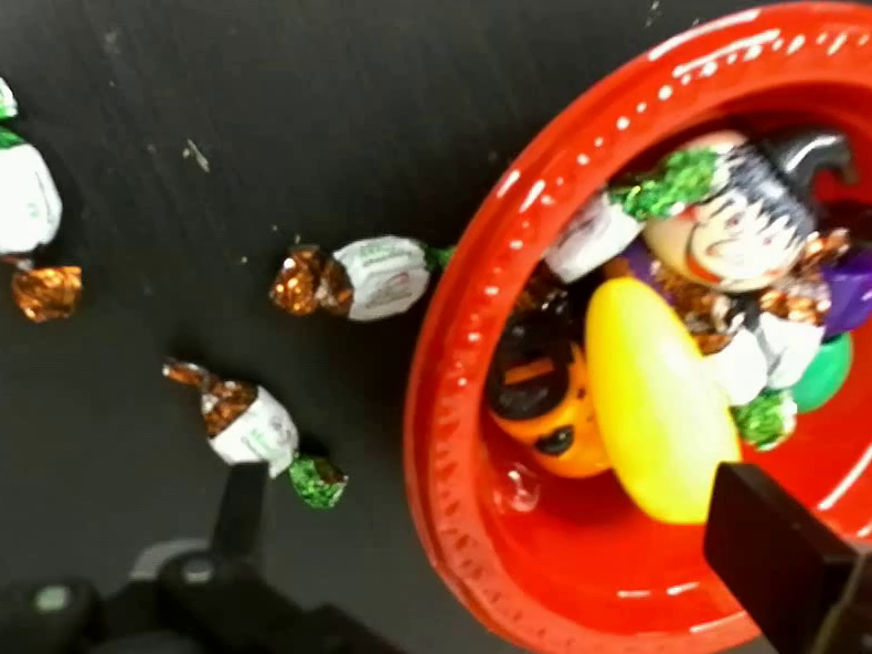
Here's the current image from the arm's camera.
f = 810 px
The yellow egg @ (660,401): how wide in centimeters? Reply in plain English.
2.7 cm wide.
Check the length of the yellow egg @ (660,401). In centimeters, please. Reply in plain English.
around 6.3 cm
Please compare the red bowl @ (581,578) and the yellow egg @ (660,401) and say which is nearer to the camera. Reply in plain English.
The yellow egg is in front.
